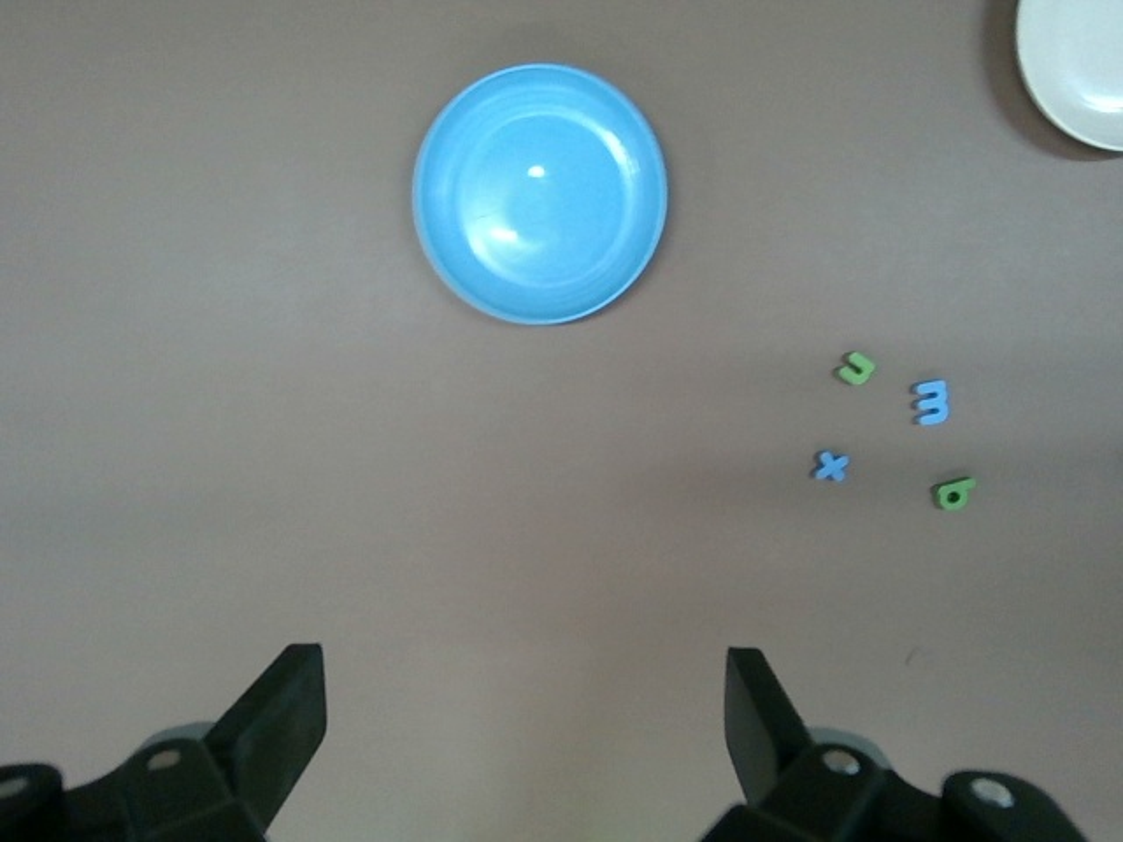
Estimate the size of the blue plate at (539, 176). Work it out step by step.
True size: about 19.9 cm
Opposite edges: (540, 65), (540, 323)
Size in the image = 323 - 65 = 258 px
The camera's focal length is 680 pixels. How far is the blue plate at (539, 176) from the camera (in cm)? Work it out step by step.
Distance = focal length * true size / size in the image = 680 * 19.9 / 258 = 52.4 cm
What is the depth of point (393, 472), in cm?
60.6
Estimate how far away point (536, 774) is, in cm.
65.6
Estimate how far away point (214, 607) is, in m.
0.63
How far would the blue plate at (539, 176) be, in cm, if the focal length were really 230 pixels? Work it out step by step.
Distance = focal length * true size / size in the image = 230 * 19.9 / 258 = 17.7 cm
